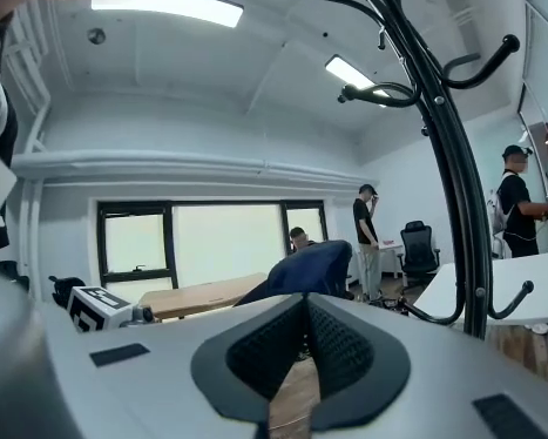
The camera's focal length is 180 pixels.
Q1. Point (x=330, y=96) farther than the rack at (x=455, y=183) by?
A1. ~2.34 m

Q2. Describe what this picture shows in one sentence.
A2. A wide-angle view from behind a dark gripper shows a white-walled room with a black coat rack, tables, an office chair, windows and several people, some wearing dark caps.

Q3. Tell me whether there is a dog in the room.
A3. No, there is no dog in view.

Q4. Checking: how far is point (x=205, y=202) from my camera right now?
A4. ~2.57 m

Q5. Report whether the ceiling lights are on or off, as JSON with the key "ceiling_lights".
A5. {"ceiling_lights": "on"}

